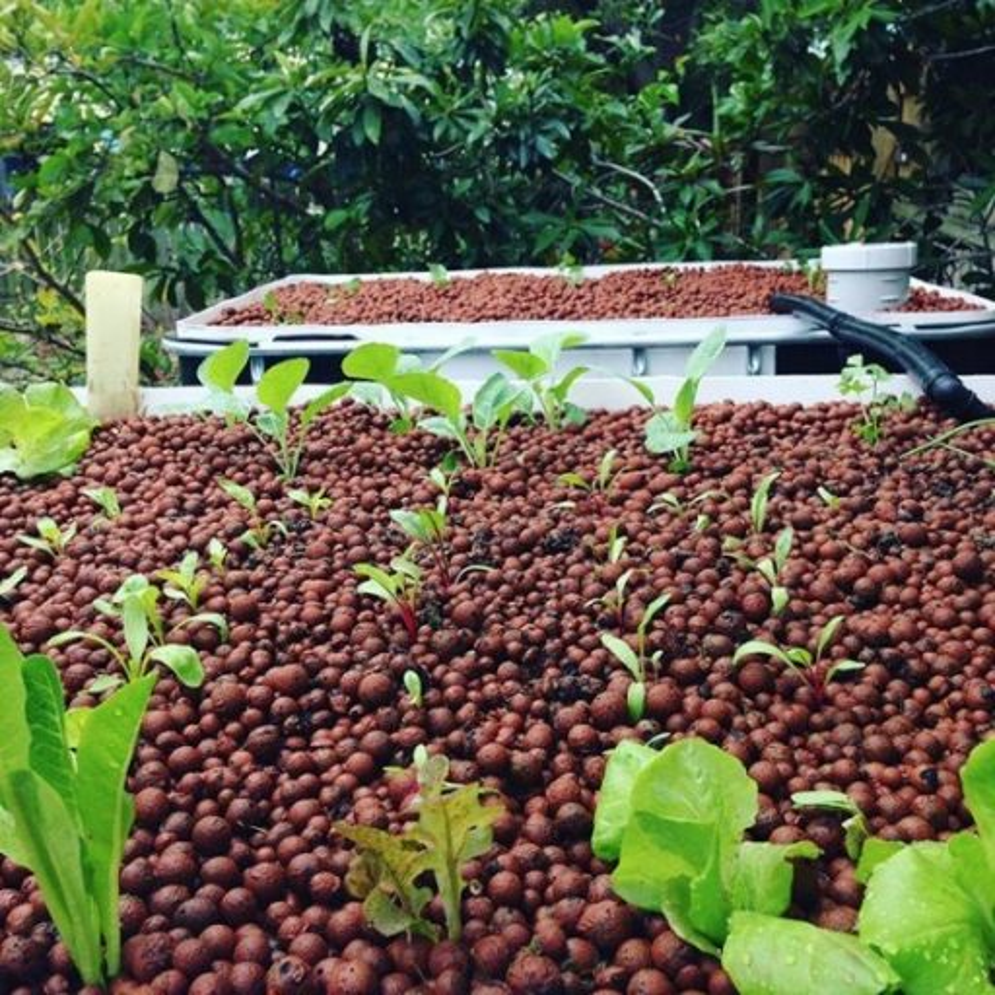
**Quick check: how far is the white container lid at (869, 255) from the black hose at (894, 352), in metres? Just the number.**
0.56

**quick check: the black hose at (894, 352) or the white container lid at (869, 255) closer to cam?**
black hose

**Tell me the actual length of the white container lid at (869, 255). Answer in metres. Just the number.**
0.13

